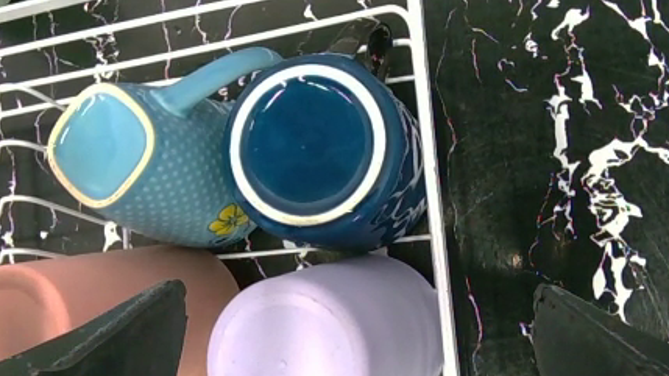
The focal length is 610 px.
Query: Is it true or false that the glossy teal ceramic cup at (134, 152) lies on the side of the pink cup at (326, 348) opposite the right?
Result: true
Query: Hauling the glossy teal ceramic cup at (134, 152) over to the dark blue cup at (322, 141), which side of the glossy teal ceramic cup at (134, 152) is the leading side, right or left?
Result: right
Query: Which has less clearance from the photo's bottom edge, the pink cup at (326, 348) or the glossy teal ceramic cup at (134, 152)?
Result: the pink cup
